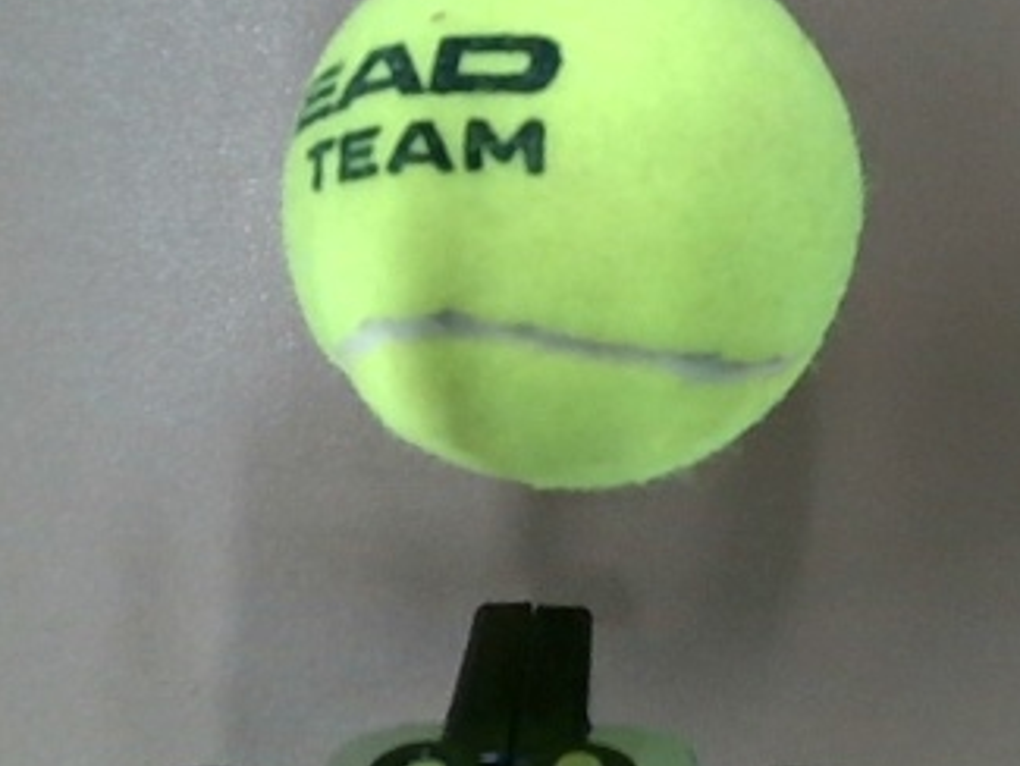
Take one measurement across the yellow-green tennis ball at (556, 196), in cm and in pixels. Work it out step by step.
True size ~ 6.0 cm
Opposite edges: (301, 120), (845, 283)
Size in the image = sqrt((845 - 301)**2 + (283 - 120)**2) = 568 px
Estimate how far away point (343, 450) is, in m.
0.17
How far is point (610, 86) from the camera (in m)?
0.12
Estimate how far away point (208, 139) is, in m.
0.17
